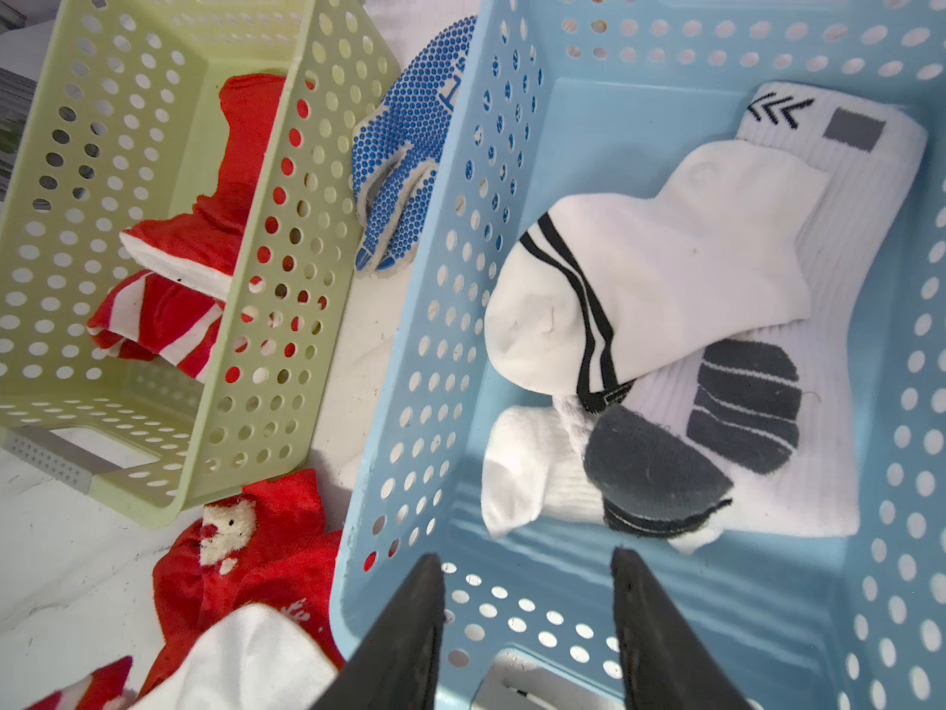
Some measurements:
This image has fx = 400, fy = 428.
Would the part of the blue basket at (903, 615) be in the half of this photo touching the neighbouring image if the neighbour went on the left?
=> no
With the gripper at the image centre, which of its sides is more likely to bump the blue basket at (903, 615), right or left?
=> right
